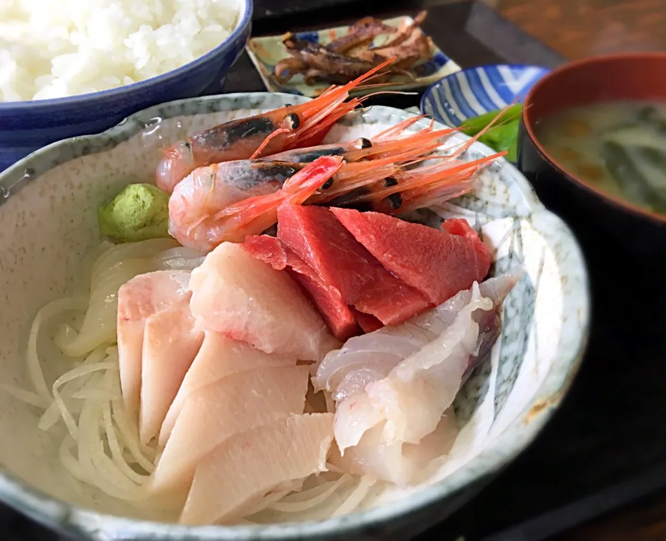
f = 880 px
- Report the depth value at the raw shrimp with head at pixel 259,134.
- Its depth is about 28cm.
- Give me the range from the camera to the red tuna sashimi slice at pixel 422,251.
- I'd say 25cm.
